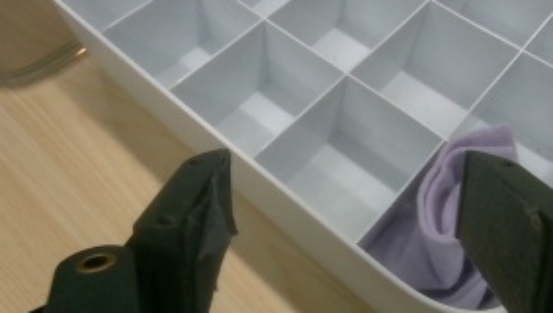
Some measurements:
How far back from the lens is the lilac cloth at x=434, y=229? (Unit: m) 0.165 m.
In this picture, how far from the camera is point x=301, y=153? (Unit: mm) 244 mm.
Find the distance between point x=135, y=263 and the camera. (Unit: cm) 6.8 cm.
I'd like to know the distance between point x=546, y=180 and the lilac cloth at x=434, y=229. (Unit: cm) 12.6 cm.
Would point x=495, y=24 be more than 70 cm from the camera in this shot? No.
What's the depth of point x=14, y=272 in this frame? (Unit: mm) 239 mm.
